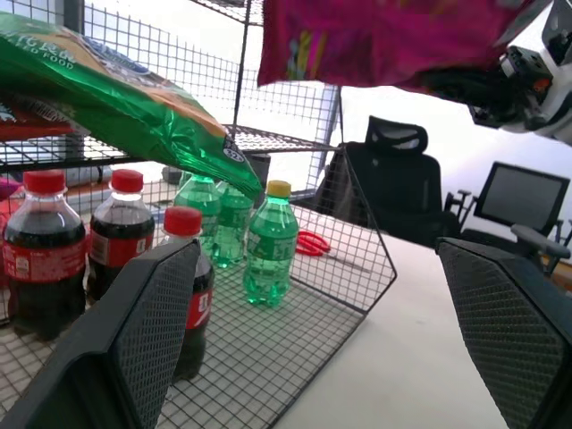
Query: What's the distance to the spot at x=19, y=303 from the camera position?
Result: The camera's distance to the spot at x=19, y=303 comes out to 11.7 inches.
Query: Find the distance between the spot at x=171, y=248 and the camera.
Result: Along the camera's viewing axis, the spot at x=171, y=248 is 3.4 inches out.
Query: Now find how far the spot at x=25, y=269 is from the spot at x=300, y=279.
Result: The spot at x=300, y=279 and the spot at x=25, y=269 are 13.5 inches apart.
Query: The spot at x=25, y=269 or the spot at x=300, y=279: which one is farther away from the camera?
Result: Depth comparison of the spot at x=25, y=269 and the spot at x=300, y=279: the farther is the spot at x=300, y=279.
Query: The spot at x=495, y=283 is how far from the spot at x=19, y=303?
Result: The distance of the spot at x=19, y=303 from the spot at x=495, y=283 is about 14.0 inches.
